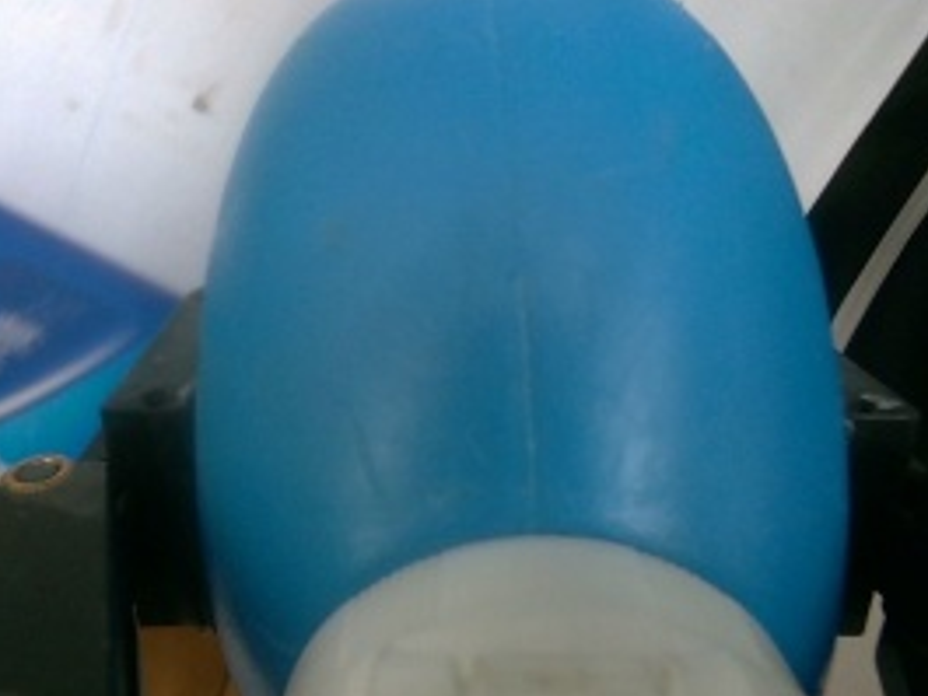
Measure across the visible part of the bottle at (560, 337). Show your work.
True span ≈ 6.1 cm
Endpoints: (201, 337), (828, 337)
Apparent span = 828 - 201 = 627 px
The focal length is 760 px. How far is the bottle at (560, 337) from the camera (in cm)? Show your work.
Depth = focal length · true span / apparent span = 760 · 6.1 / 627 = 7.4 cm
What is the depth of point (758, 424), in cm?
6.6
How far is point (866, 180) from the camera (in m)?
0.405
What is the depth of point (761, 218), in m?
0.072
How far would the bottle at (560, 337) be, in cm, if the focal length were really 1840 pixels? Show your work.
Depth = focal length · true span / apparent span = 1840 · 6.1 / 627 = 17.9 cm
